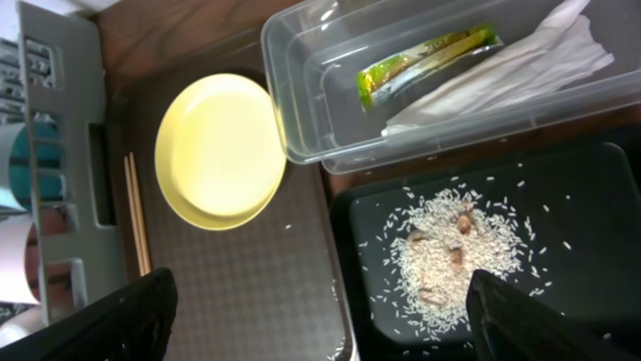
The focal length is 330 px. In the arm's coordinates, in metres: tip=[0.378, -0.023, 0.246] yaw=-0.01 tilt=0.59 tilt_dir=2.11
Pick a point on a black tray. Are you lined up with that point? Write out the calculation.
Black tray: pixel (586, 169)
Where the gripper would land: (399, 229)
Offset right in the picture ≈ 0.159 m
Offset up in the picture ≈ 0.057 m
Picture right, in the arm's axes = (cos(yaw), sin(yaw)) = (cos(-0.01), sin(-0.01)) = (1.000, -0.010)
Picture up, in the arm's axes = (-sin(yaw), cos(yaw)) = (0.010, 1.000)
Move = offset right × picture right + offset up × picture up = 0.159 × (1.000, -0.010) + 0.057 × (0.010, 1.000) = (0.160, 0.055) m
Target = tip + move = (0.378, -0.023) + (0.160, 0.055) = (0.538, 0.032) m
Distance to move = √(0.160² + 0.055²) = 0.169 m
Lined up (within 0.02 m)? 0.169 ≥ 0.02, so no
